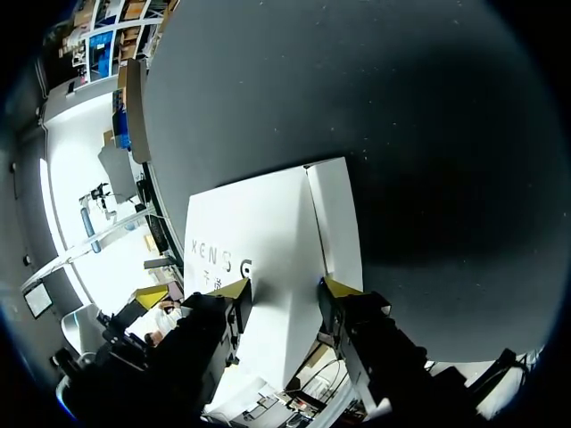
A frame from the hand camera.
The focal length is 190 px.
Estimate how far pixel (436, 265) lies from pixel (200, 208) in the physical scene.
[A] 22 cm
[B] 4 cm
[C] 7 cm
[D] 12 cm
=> [A]
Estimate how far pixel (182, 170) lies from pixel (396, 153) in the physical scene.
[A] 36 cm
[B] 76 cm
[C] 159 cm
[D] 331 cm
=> [A]
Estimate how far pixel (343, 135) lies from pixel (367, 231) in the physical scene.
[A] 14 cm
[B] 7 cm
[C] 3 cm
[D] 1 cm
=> [B]
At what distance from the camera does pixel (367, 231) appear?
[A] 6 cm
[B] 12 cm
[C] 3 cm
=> [B]
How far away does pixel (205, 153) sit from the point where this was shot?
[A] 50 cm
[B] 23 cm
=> [B]
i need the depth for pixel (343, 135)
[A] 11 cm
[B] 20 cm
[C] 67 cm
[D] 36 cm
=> [A]
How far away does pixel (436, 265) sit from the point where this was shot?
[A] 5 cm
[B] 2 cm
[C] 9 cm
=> [C]
